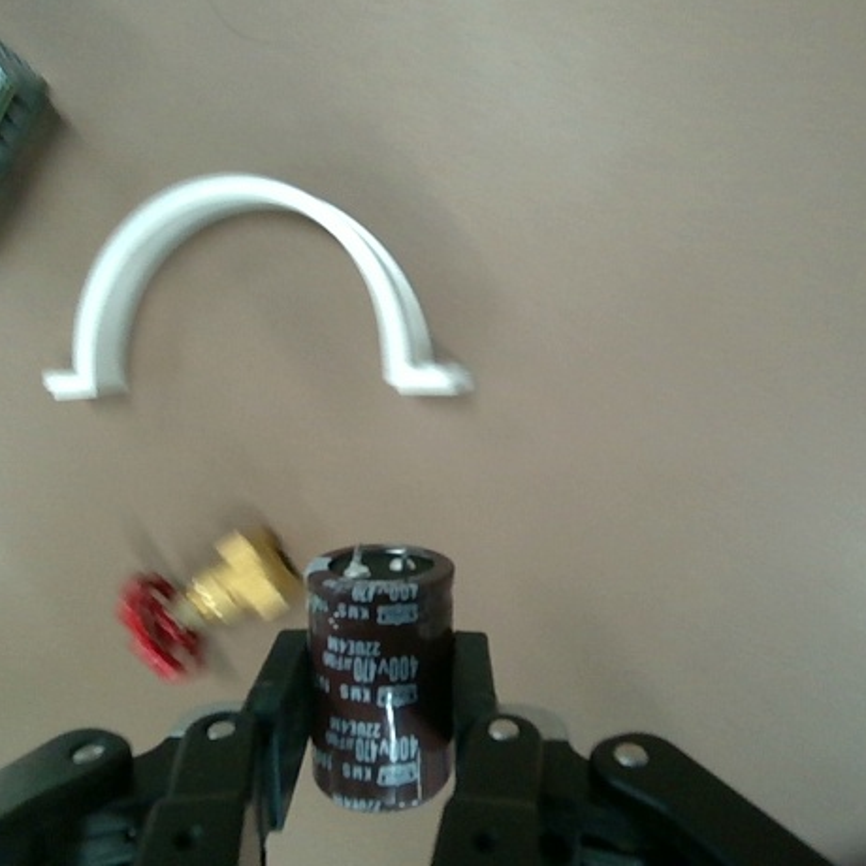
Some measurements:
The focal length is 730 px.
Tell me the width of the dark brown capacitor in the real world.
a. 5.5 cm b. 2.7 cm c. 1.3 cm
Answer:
b. 2.7 cm
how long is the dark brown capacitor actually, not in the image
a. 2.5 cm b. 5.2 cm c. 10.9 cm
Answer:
b. 5.2 cm
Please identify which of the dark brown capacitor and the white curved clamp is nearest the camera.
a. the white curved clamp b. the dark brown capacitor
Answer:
b. the dark brown capacitor
